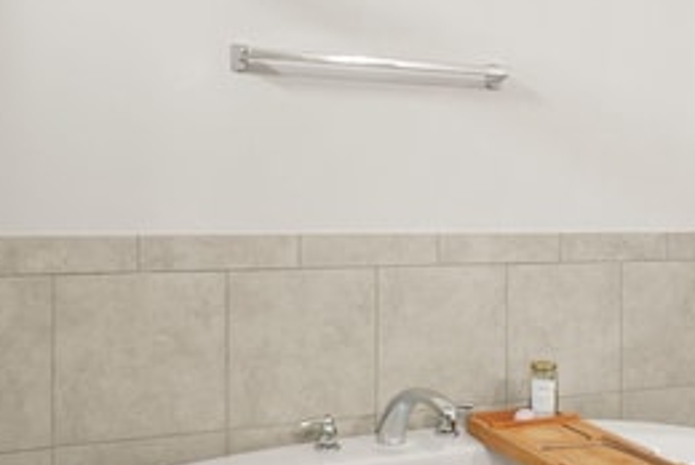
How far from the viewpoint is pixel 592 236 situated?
6.06 ft

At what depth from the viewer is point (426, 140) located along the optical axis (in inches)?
68.3

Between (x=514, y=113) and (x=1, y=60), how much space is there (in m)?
1.03

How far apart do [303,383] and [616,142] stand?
2.98ft

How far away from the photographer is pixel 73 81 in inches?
60.1

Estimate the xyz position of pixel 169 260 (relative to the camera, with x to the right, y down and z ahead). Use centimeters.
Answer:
(-33, 5, 157)

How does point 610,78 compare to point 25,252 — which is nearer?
point 25,252

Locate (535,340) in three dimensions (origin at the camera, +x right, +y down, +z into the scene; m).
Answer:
(0.42, 0.24, 1.80)

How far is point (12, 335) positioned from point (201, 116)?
516mm

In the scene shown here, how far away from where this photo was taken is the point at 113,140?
1548 mm

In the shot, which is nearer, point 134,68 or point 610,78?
point 134,68

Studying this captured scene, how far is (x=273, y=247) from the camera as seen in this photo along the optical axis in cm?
163

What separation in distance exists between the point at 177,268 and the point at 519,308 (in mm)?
737

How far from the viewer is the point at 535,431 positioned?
1.61m

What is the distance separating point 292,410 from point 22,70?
2.64 feet

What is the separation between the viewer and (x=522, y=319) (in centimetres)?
179

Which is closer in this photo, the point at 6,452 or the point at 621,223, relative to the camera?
the point at 6,452

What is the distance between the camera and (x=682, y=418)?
1914mm

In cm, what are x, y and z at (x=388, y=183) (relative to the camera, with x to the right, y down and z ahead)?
(9, -10, 171)

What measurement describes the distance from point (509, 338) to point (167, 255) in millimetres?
747

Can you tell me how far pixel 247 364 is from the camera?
5.30 feet
